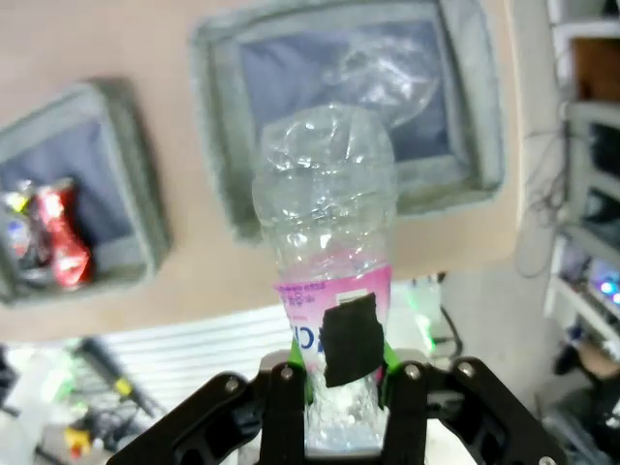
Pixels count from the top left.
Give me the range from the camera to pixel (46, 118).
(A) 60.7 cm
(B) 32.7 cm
(B) 32.7 cm
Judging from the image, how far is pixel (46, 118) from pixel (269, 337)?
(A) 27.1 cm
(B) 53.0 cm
(B) 53.0 cm
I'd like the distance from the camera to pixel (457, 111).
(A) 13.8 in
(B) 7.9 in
(A) 13.8 in
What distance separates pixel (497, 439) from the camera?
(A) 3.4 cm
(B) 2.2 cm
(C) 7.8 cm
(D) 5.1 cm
(C) 7.8 cm
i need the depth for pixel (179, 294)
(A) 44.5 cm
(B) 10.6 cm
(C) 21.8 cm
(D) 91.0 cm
(A) 44.5 cm
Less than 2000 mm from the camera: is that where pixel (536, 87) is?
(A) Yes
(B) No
(A) Yes
